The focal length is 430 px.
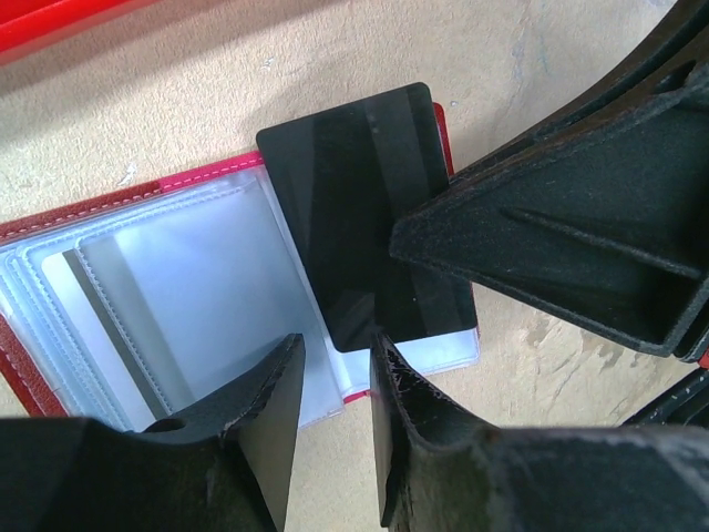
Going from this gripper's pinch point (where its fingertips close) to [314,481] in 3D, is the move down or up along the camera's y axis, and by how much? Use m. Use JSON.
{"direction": "down", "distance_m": 0.067}

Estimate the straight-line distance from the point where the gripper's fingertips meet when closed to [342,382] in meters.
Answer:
0.032

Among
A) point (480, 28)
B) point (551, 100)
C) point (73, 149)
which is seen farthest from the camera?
point (551, 100)

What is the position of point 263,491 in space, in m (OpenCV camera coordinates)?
(-0.018, 0.041, 0.079)

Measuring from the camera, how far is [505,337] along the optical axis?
0.211 m

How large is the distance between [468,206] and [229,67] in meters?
0.083

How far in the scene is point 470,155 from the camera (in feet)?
0.572

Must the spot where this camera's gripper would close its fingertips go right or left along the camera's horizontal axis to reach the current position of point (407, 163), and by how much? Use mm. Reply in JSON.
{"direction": "right", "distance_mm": 22}

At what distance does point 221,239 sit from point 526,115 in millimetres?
135

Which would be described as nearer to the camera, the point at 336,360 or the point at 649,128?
the point at 649,128

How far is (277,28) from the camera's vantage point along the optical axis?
0.436 ft

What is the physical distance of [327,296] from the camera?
14.9 centimetres

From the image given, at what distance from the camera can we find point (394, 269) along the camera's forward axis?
0.144 meters

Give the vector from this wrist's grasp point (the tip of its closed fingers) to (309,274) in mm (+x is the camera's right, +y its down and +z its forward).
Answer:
(-9, -23, -3)

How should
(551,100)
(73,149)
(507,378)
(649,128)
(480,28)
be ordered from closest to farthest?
(649,128) → (73,149) → (480,28) → (551,100) → (507,378)

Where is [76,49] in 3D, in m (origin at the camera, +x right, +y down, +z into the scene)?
(-0.076, -0.059, 0.114)

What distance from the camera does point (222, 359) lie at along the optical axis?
14.3 centimetres

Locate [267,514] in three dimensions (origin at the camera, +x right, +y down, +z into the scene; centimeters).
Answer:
(-1.8, 4.9, 8.5)

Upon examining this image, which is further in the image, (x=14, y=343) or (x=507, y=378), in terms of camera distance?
(x=507, y=378)

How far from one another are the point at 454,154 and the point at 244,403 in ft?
0.420

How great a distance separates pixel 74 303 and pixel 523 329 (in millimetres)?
189

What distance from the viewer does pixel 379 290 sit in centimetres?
14.7

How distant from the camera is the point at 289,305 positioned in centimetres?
15.0

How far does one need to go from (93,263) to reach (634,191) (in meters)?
0.147

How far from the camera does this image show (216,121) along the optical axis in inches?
5.23

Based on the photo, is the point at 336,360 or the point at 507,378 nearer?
the point at 336,360

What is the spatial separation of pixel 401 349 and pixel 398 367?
2.56 inches
